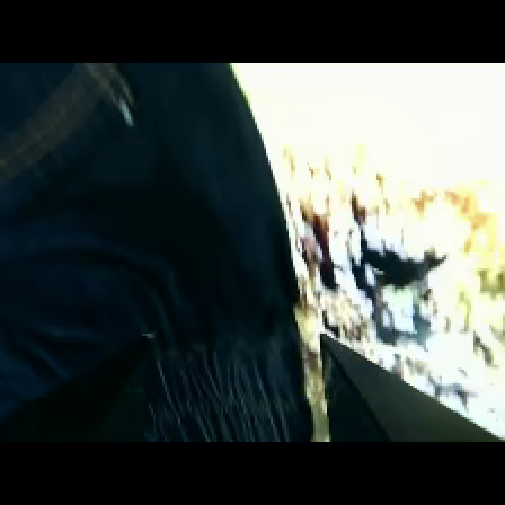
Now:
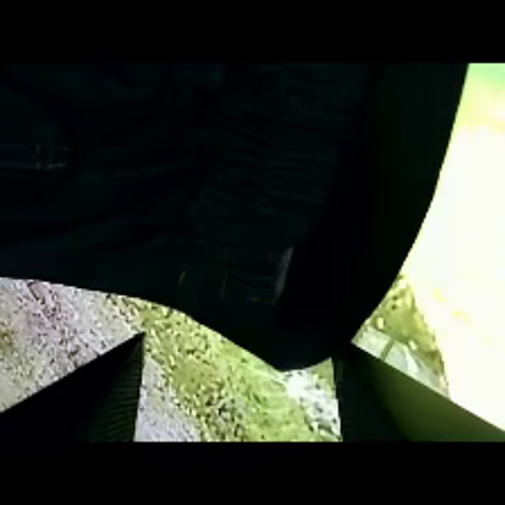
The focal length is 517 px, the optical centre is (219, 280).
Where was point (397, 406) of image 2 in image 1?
on the gripper
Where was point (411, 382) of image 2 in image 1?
on the gripper
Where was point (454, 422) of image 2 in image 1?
on the gripper
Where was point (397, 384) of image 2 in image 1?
on the gripper
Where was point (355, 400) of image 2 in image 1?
on the gripper
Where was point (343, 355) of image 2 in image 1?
on the gripper
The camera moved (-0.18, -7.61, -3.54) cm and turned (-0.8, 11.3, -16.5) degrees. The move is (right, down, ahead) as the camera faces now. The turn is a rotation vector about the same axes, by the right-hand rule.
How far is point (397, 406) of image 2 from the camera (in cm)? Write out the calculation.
In image 1: it moves with the camera, so can't triangulate
Estimated depth ≈ 11.8 cm
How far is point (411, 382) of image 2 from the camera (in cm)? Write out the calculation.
In image 1: it moves with the camera, so can't triangulate
Estimated depth ≈ 12.9 cm
